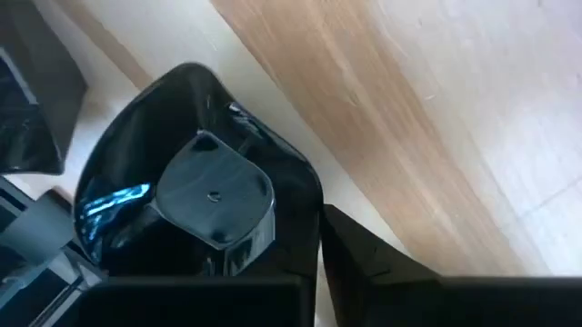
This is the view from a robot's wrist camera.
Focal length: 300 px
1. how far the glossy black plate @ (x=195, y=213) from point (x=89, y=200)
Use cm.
~3.3 centimeters
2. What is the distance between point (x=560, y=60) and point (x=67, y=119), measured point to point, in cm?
~15.5 centimeters
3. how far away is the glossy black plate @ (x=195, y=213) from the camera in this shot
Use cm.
~9.7 centimeters
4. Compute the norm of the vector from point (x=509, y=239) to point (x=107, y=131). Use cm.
~14.9 centimeters
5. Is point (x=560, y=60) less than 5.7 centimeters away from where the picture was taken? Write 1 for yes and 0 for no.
0
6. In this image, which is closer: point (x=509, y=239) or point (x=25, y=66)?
Point (x=25, y=66)
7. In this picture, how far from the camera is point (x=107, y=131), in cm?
~8.5 centimeters
